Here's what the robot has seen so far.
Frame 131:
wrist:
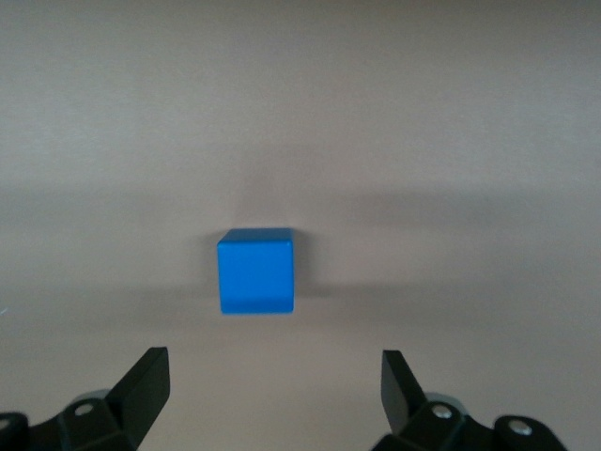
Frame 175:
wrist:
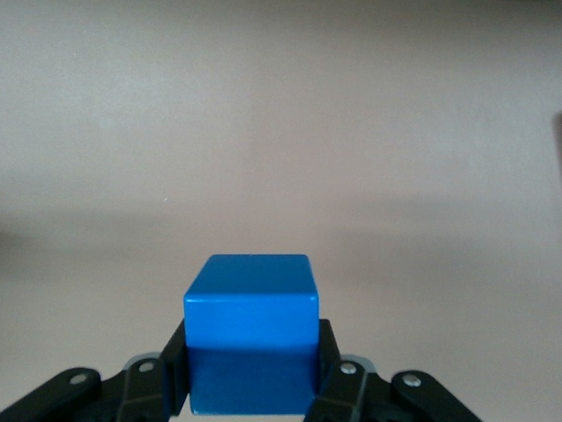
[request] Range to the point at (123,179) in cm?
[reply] 47.1 centimeters.
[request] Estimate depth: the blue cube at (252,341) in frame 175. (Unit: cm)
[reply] 12.5 centimeters.
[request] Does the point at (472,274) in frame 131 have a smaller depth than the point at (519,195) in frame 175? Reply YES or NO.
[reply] YES.
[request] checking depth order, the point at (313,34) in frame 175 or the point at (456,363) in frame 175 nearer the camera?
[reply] The point at (313,34) in frame 175.
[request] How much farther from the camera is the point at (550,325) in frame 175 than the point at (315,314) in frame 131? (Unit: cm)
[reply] 21.2 centimeters.
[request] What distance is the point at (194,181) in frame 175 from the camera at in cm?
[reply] 47.0 centimeters.
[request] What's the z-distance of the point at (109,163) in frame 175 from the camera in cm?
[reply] 46.7 centimeters.
